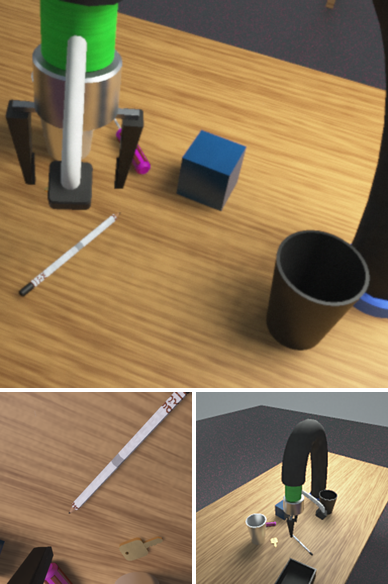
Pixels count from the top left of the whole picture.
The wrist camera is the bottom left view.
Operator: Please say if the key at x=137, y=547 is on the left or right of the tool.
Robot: right
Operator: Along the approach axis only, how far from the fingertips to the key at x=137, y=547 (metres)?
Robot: ~0.068 m
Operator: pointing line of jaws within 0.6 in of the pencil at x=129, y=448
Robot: no
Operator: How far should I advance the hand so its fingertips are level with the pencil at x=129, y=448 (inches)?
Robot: ~2.6 in
